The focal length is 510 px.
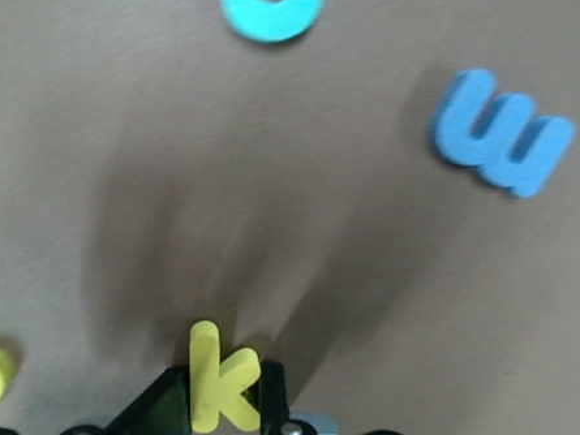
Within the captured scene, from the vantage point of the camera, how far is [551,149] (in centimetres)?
14.4

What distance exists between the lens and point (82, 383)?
0.489ft

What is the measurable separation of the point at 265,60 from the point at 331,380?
0.099m

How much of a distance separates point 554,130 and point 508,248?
0.121 feet

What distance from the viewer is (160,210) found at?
0.139 meters

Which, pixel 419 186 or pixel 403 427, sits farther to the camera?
pixel 403 427

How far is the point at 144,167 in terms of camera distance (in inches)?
5.30

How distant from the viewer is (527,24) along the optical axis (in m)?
0.140

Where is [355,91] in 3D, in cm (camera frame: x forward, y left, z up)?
(13.8, -1.8, 3.4)

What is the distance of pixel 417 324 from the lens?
0.160 m

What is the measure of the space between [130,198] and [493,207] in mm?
105

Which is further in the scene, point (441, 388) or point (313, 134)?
point (441, 388)

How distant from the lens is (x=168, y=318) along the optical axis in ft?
0.484

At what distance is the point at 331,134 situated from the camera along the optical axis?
140 mm

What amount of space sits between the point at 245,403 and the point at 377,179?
0.248 feet

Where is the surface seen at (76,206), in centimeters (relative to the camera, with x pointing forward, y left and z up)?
(13.5, 5.9, 0.3)

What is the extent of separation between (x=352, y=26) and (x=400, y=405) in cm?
11.8

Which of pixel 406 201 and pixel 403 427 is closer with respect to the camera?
pixel 406 201

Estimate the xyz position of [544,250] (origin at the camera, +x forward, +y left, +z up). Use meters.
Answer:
(0.160, -0.077, -0.010)

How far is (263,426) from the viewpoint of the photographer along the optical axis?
12.5 cm

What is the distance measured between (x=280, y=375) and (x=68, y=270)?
0.228 feet
